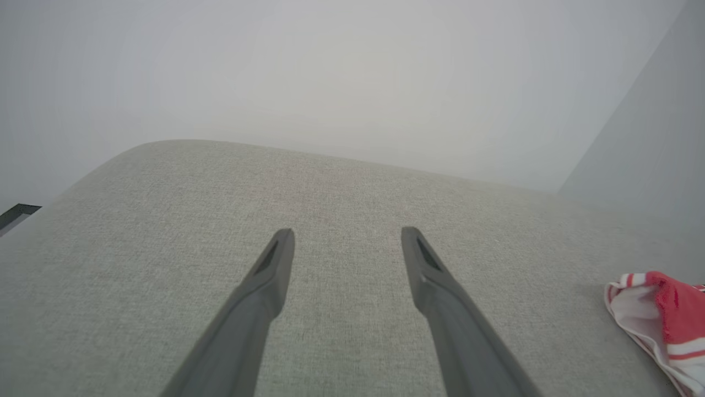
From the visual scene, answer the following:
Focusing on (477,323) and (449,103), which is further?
(449,103)

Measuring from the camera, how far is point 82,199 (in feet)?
0.86

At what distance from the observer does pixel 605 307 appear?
0.23m

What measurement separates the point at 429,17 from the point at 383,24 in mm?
82

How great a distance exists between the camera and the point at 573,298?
0.755 ft

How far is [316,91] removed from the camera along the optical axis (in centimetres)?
54.0

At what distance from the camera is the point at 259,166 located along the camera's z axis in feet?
1.15

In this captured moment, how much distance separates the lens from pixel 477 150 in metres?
0.62

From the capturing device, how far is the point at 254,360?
0.07m

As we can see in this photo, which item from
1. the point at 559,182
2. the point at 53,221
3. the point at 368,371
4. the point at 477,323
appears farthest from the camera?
the point at 559,182

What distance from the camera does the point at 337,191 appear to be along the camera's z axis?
31.5 cm

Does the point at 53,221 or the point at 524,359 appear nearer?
the point at 524,359

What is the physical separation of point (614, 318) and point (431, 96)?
45.1 centimetres

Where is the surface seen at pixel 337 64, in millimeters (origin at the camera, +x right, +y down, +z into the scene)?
(-25, -236, 513)

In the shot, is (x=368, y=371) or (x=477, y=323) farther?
(x=368, y=371)

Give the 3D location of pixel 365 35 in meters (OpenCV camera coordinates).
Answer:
(0.028, -0.279, 0.486)

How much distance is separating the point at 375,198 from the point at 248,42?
397 millimetres

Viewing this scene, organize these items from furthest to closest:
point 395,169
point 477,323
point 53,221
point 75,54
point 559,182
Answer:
point 559,182, point 75,54, point 395,169, point 53,221, point 477,323

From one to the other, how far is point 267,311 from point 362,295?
5.31 inches

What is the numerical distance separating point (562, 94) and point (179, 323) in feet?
2.38

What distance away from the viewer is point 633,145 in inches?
23.21

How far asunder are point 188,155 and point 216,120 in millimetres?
247

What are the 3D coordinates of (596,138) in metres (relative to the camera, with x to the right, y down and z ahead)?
(0.568, -0.114, 0.598)
